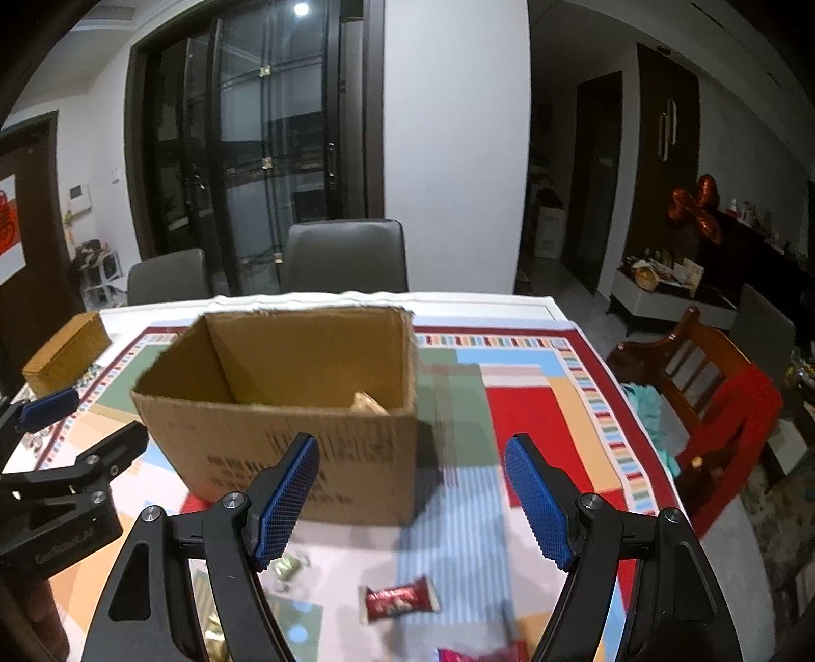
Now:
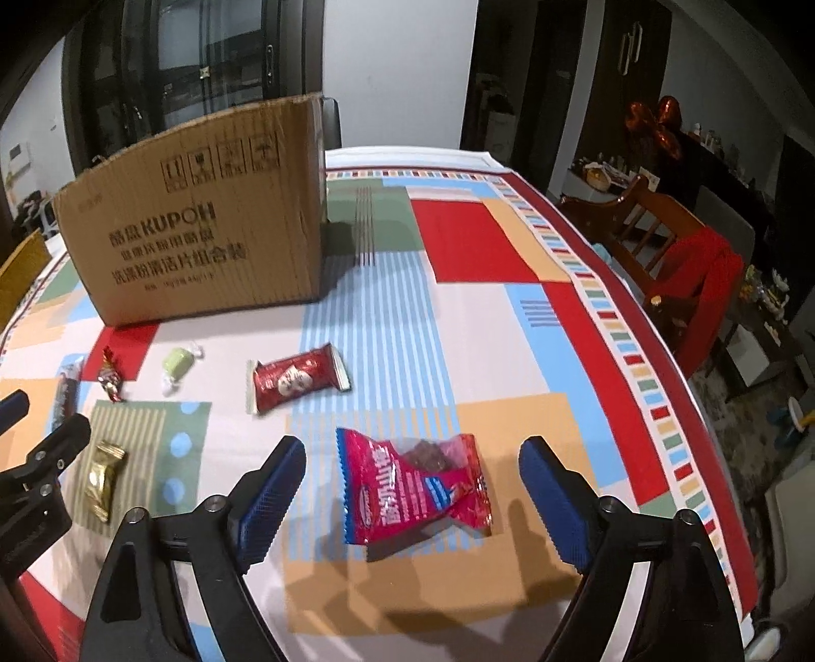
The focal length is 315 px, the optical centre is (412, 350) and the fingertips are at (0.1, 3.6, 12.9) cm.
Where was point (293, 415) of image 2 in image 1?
[395, 626]
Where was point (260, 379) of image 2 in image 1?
[371, 604]
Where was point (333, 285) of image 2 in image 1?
[422, 508]
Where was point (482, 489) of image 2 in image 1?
out of view
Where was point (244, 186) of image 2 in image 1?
[357, 468]
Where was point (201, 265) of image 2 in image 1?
[308, 499]
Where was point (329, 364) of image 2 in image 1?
[425, 596]
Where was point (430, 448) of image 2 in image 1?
[498, 655]
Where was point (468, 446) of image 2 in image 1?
[521, 649]
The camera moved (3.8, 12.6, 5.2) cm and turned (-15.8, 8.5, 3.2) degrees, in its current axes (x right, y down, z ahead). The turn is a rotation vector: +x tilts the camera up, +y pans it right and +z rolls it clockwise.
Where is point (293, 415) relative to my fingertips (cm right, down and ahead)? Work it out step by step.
Same point in image 1: (395, 626)
Lens distortion: too large to triangulate
Estimated depth ≈ 17.8 cm
Right of the camera ≈ -7.2 cm
Down from the camera ≈ 3.9 cm
From the fingertips = (right, down, depth) − fingertips = (-7.2, 3.9, 17.8) − (0.1, 3.6, 12.9) = (-7.3, 0.3, 4.9) cm
Would the fingertips close on that exact spot? no
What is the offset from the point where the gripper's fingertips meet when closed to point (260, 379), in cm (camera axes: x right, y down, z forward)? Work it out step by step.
Same point in image 1: (371, 604)
Lens distortion: too large to triangulate
Estimated depth ≈ 17.3 cm
Right of the camera ≈ -9.1 cm
Down from the camera ≈ 1.7 cm
From the fingertips = (right, down, depth) − fingertips = (-9.1, 1.7, 17.3) − (0.1, 3.6, 12.9) = (-9.2, -1.9, 4.4) cm
Would the fingertips close on that exact spot? no
